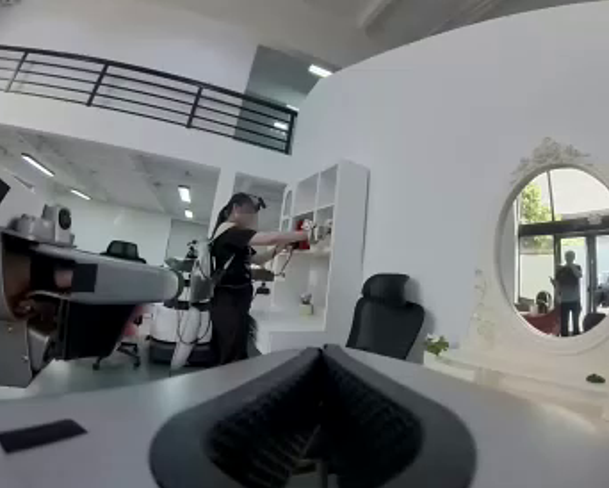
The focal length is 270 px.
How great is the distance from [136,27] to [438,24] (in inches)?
217.38

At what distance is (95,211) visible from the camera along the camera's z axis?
5.579 meters

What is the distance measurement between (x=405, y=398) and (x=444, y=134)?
1493 mm

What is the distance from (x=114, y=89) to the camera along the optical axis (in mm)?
3118

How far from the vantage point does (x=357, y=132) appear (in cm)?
218.5

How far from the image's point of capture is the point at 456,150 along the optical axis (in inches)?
44.98

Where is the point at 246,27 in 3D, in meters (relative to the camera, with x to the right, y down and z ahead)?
(-1.166, -3.975, 4.045)

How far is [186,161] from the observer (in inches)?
139.92

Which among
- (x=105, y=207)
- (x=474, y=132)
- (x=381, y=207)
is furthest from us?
(x=105, y=207)

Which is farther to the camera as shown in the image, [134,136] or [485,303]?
[134,136]

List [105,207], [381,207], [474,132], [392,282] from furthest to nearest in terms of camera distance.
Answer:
[105,207] > [381,207] > [392,282] > [474,132]

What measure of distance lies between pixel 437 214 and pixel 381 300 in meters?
0.539

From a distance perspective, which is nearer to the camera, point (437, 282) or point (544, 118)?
point (544, 118)

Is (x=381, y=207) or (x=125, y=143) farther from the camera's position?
(x=125, y=143)

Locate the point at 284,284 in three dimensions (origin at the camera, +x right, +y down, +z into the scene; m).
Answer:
(-0.182, 0.355, 2.379)

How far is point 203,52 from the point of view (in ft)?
12.518

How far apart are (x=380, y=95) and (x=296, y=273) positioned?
5.414 ft

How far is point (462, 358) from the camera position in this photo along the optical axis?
85.0 centimetres

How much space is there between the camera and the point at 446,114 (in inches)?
48.35

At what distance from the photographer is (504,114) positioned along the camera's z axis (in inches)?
34.84

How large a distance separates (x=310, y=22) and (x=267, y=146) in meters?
2.915

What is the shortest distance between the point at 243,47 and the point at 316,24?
5.225 feet

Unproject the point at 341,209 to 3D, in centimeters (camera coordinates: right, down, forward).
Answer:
(24.4, -23.2, 177.3)
